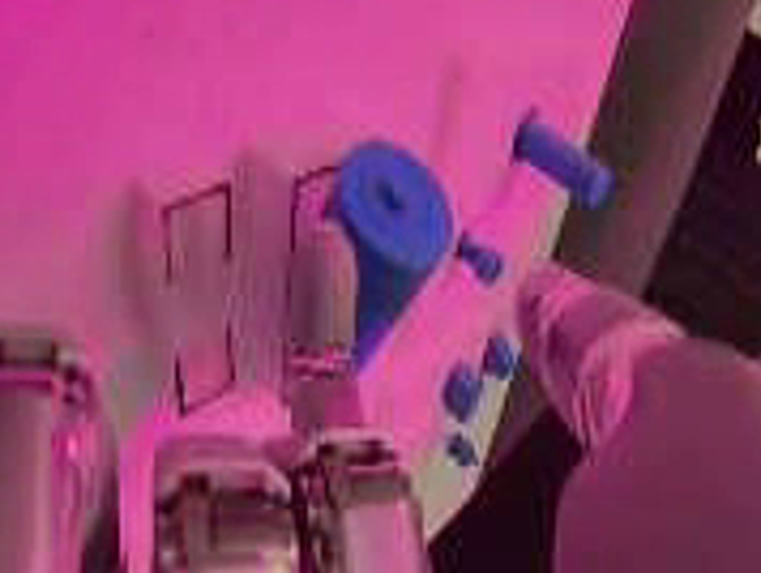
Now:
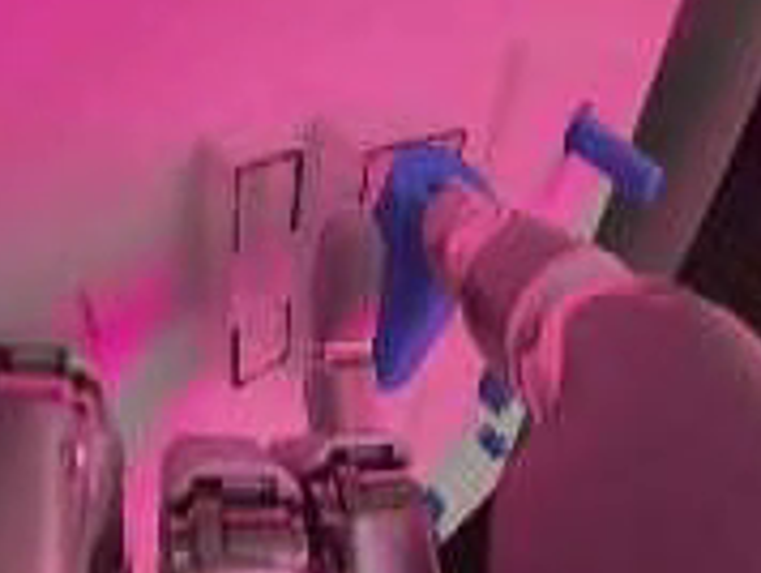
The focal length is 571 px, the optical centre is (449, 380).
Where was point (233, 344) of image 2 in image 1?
[176, 374]
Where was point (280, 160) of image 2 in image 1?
[208, 195]
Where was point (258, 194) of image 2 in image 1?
[190, 229]
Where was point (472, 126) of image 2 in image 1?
[412, 144]
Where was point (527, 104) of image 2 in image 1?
[470, 118]
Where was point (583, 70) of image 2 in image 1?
[533, 80]
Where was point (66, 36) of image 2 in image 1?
[9, 93]
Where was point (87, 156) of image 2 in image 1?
[36, 203]
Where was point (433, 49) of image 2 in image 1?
[375, 72]
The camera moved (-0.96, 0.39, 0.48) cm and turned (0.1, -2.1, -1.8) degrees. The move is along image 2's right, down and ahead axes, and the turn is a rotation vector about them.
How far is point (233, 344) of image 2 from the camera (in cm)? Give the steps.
Match in image 1: (176, 374)
Lens distortion: too large to triangulate
Estimated depth ≈ 15.0 cm
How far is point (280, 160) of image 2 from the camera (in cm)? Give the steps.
Match in image 1: (208, 195)
Lens distortion: too large to triangulate
Estimated depth ≈ 12.7 cm
